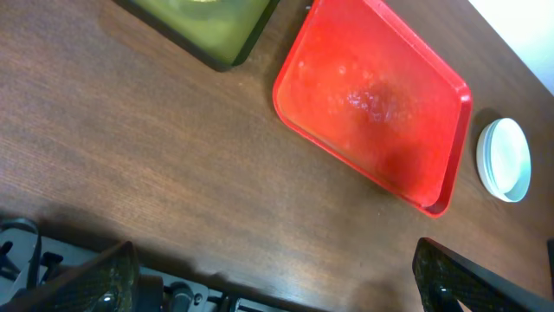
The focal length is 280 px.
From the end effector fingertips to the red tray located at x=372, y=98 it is 44.1 centimeters.
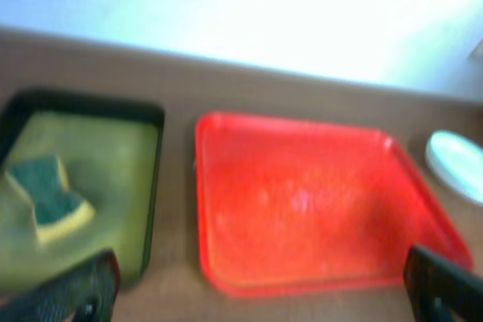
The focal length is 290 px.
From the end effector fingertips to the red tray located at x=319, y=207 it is 35.5 centimeters.
